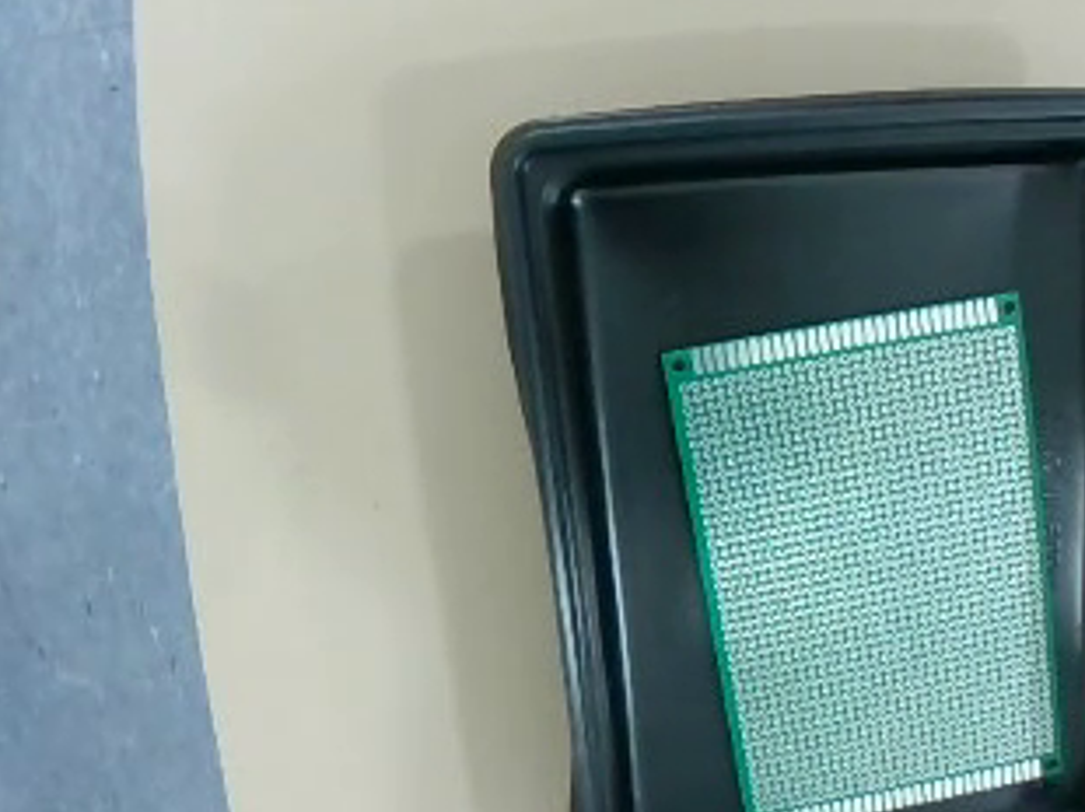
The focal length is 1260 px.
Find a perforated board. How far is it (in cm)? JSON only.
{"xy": [866, 565], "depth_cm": 28.2}
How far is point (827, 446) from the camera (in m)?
0.27
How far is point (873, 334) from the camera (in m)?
0.27
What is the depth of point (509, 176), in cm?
22.4
